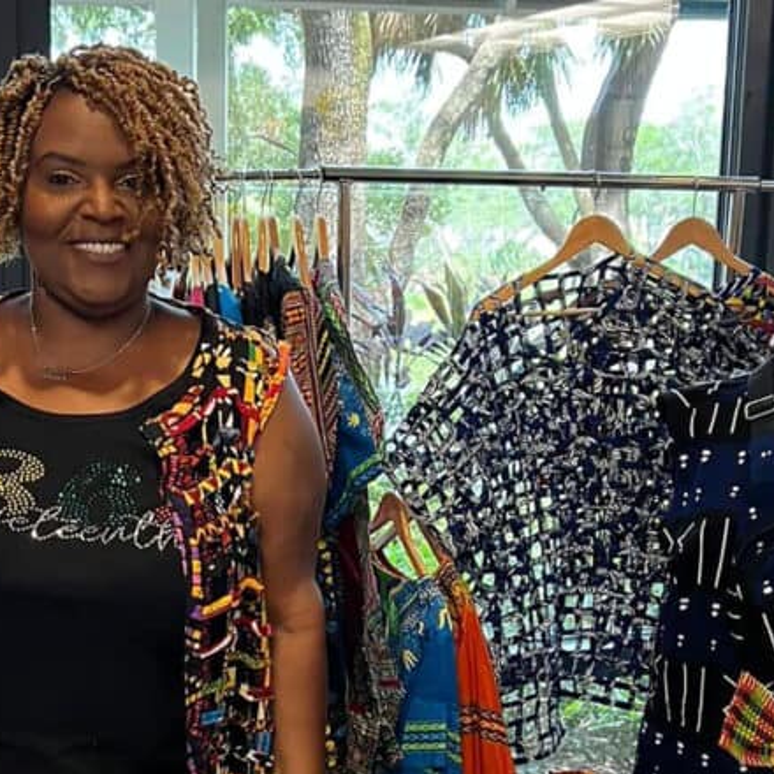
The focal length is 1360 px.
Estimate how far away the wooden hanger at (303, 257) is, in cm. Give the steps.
Opposite edges: (297, 218), (308, 289)
Physical span ~ 9.9 cm
Span in pixels = sqrt((308 - 297)**2 + (289 - 218)**2) = 72 px
Distance from the camera = focal length * physical span / span in pixels = 1360 * 9.9 / 72 = 187.0 cm
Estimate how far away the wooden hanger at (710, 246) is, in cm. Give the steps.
Opposite edges: (648, 255), (754, 268)
Physical span ~ 17.4 cm
Span in pixels = sqrt((754 - 648)**2 + (268 - 255)**2) = 107 px
Distance from the camera = focal length * physical span / span in pixels = 1360 * 17.4 / 107 = 221.2 cm
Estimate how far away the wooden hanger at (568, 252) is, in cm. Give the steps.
Opposite edges: (473, 313), (636, 249)
Physical span ~ 28.0 cm
Span in pixels = sqrt((636 - 473)**2 + (313 - 249)**2) = 175 px
Distance from the camera = focal length * physical span / span in pixels = 1360 * 28.0 / 175 = 217.6 cm
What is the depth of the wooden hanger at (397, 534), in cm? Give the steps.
Opposite edges: (385, 492), (414, 578)
Physical span ~ 13.6 cm
Span in pixels = sqrt((414 - 385)**2 + (578 - 492)**2) = 91 px
Distance from the camera = focal length * physical span / span in pixels = 1360 * 13.6 / 91 = 203.3 cm
